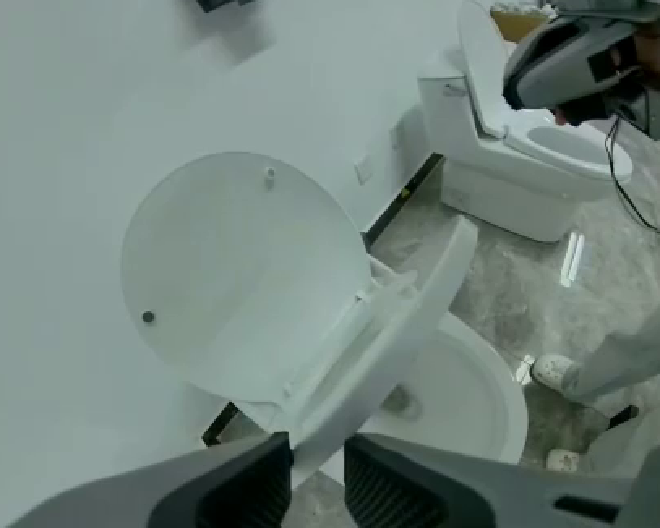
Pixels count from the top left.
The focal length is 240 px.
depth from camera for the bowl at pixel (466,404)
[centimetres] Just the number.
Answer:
41.9
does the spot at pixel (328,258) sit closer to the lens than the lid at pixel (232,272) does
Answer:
no
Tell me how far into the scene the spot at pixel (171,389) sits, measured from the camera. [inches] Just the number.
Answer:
24.7
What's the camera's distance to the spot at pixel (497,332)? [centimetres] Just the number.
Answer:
74.9
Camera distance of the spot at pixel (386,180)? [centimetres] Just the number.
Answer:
107.0
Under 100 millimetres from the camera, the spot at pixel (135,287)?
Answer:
no
